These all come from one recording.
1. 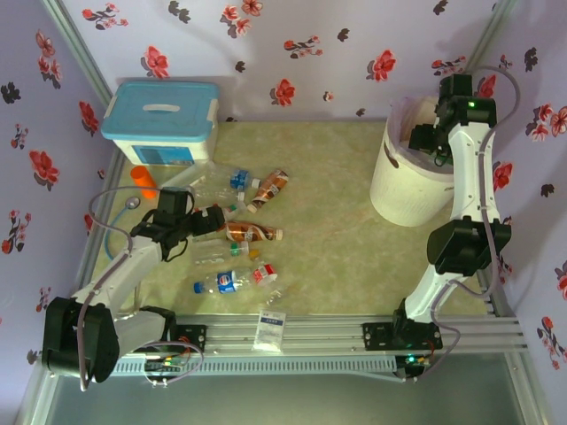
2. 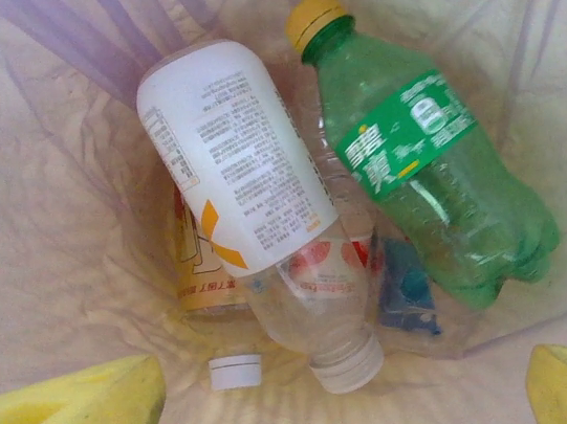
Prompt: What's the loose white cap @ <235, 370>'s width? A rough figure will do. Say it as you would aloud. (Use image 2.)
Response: Two centimetres

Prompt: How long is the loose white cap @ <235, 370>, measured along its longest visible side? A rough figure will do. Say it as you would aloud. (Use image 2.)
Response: Three centimetres

